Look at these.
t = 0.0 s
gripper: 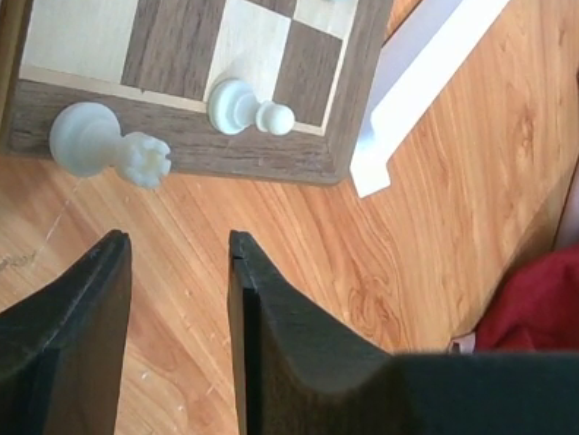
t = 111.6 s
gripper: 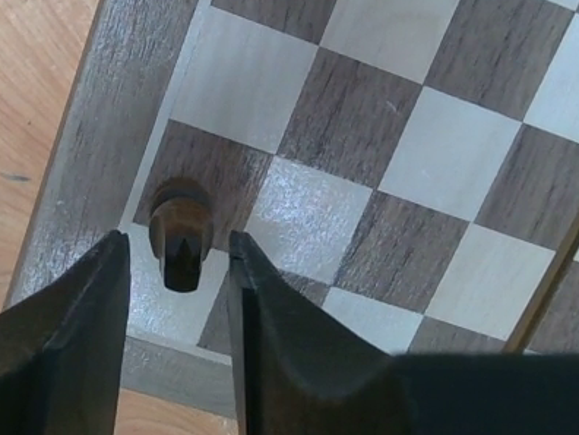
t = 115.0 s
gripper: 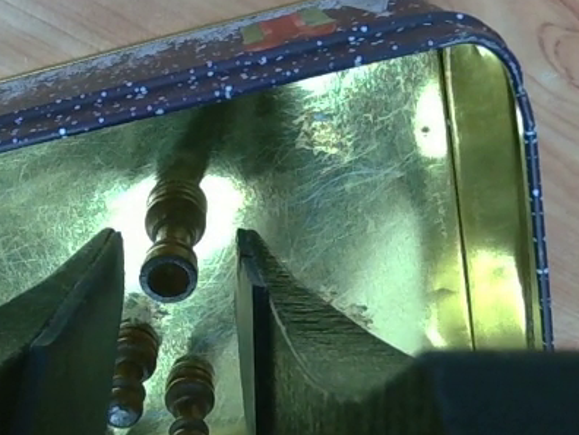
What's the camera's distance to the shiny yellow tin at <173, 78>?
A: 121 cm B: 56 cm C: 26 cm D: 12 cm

D: 12 cm

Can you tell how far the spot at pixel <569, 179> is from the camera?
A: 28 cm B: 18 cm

B: 18 cm

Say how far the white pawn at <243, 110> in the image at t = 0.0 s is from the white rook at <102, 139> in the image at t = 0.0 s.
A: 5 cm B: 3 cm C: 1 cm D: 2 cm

A: 5 cm

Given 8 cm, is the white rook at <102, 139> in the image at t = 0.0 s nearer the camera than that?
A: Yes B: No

B: No

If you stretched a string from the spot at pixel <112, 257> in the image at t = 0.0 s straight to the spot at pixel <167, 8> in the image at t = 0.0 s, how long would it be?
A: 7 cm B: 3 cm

A: 7 cm

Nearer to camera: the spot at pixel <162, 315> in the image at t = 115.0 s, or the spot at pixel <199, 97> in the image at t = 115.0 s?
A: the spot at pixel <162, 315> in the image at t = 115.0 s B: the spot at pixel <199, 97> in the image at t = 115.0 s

B: the spot at pixel <199, 97> in the image at t = 115.0 s

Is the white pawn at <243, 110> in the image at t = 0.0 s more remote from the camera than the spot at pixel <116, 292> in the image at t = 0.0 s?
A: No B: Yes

B: Yes

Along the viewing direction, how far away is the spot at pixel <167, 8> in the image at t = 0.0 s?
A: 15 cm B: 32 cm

A: 15 cm

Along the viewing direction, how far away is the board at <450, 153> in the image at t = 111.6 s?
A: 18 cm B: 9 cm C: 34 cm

A: 18 cm

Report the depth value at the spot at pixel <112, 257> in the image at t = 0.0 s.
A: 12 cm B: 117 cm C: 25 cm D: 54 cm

A: 12 cm

